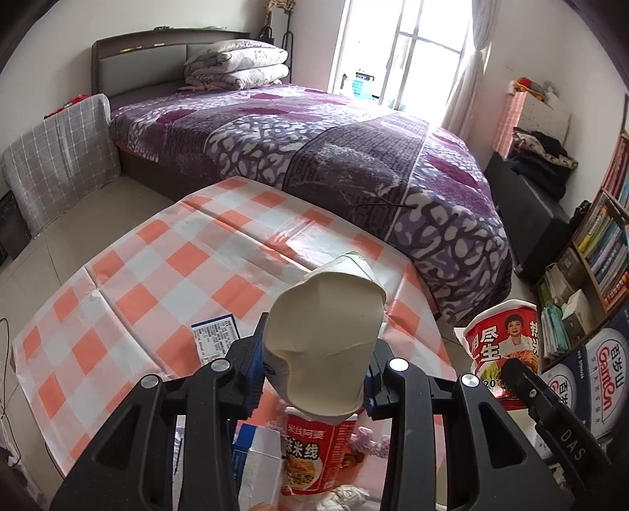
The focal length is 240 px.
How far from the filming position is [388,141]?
0.66m

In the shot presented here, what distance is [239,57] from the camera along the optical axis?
43.58 inches

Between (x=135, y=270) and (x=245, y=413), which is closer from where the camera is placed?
(x=245, y=413)

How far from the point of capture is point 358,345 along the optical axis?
2.91 inches

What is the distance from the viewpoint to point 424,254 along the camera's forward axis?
45.6cm

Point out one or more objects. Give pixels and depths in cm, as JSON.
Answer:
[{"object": "printed leaflet", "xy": [214, 338], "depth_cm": 26.1}, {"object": "tabletop", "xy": [130, 283], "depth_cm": 30.3}, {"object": "crumpled cream paper cup", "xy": [324, 346], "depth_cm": 7.4}, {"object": "bed", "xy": [315, 149], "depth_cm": 52.4}, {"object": "blue-and-white carton", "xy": [258, 460], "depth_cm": 16.3}]

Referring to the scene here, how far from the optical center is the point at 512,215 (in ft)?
3.53

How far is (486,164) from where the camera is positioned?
1761 millimetres

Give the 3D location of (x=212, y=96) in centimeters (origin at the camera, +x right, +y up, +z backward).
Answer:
(-55.9, 94.8, -108.0)

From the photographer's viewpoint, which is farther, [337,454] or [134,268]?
[134,268]

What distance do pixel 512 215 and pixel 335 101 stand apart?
1282 mm

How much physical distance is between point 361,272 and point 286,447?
0.623ft

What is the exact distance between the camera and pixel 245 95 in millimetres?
1120

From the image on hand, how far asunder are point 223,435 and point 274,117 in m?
0.83

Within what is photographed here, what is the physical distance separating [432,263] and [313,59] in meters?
2.57

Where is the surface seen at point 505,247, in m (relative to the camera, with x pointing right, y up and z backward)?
(0.439, 0.030, -0.413)

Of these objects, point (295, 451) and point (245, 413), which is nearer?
point (245, 413)

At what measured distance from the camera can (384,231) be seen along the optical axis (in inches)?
18.97
